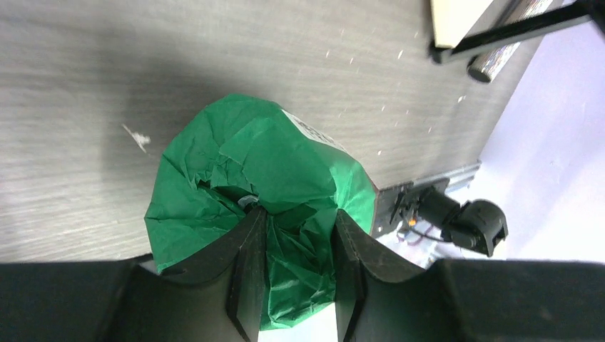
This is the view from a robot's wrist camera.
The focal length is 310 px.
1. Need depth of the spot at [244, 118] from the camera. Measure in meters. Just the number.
0.145
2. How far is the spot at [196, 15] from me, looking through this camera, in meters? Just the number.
0.184
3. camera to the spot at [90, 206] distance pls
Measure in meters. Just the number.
0.197
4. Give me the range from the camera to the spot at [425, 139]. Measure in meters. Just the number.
0.495
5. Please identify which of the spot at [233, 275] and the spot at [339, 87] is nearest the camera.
spot at [233, 275]
